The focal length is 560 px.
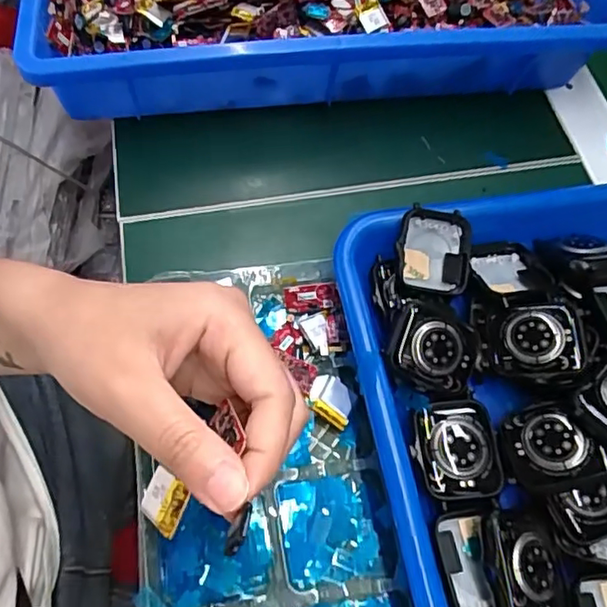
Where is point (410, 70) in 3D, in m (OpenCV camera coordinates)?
(0.065, -0.142, 0.334)

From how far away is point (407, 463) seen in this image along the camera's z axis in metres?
0.265

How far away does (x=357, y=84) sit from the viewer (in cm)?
34.3

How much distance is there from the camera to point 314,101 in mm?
357

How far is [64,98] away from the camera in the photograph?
0.322 meters

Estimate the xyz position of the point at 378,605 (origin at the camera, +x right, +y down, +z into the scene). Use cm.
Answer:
(3.2, 13.0, 27.0)

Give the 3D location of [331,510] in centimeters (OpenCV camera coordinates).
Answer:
(1.2, 9.4, 27.6)

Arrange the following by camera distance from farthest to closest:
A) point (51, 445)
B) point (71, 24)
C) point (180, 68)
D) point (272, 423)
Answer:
point (51, 445), point (71, 24), point (180, 68), point (272, 423)

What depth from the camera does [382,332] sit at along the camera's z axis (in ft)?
0.902

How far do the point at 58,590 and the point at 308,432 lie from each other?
0.791ft

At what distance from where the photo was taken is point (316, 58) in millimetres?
302

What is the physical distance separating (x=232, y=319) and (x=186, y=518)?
0.385ft

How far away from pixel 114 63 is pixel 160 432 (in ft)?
0.693

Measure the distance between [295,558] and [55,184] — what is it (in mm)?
738

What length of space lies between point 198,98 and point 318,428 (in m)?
0.206

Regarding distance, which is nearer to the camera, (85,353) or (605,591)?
(85,353)

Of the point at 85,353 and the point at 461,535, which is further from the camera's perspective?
the point at 461,535

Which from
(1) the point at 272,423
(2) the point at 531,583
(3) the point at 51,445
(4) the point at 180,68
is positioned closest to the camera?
(1) the point at 272,423

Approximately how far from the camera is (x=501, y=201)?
30.4 cm

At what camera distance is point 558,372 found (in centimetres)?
26.6

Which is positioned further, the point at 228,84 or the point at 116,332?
the point at 228,84

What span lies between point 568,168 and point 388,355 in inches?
7.89

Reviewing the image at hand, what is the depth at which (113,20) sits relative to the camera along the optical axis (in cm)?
35.7
